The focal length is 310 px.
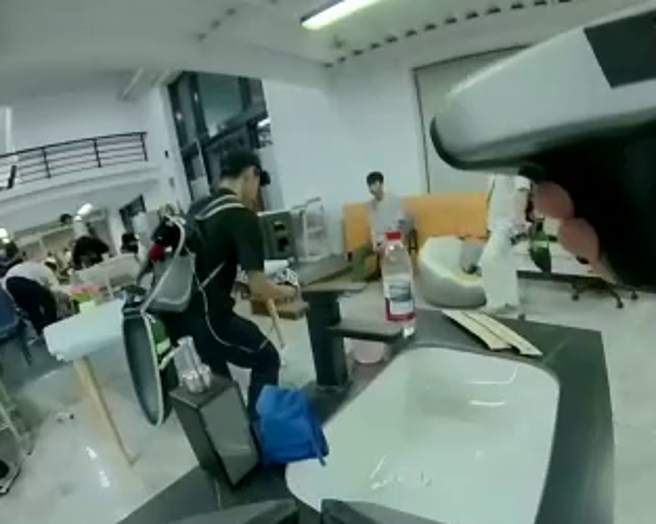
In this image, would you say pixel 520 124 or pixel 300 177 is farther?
pixel 300 177

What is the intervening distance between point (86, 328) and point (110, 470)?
828mm

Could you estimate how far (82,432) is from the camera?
1.628 meters

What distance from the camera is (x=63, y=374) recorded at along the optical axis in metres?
2.029

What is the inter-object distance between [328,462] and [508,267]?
301.4 cm

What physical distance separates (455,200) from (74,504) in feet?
14.874

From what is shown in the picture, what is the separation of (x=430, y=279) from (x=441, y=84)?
2.707 meters

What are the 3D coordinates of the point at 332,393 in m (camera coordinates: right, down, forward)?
(0.008, 0.216, 0.496)

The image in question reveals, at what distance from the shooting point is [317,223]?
493.4cm

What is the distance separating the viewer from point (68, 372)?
2056 millimetres

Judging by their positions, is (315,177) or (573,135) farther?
(315,177)

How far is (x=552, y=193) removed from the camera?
0.111 meters

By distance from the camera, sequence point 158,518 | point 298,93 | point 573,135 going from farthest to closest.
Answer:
point 298,93, point 158,518, point 573,135

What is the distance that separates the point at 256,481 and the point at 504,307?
3206 millimetres

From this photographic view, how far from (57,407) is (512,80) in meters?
3.147

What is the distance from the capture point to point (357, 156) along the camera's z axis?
15.266 feet

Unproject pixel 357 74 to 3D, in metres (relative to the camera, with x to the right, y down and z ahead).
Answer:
(0.411, -2.621, 4.355)

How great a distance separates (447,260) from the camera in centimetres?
328.7

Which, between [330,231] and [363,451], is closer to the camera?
[363,451]

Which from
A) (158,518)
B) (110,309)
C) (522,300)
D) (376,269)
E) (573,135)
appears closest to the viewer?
(573,135)

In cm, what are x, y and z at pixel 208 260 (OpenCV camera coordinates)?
(-45.8, -1.6, 119.6)

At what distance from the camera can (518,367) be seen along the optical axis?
51.0 cm

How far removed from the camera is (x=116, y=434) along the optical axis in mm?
1267
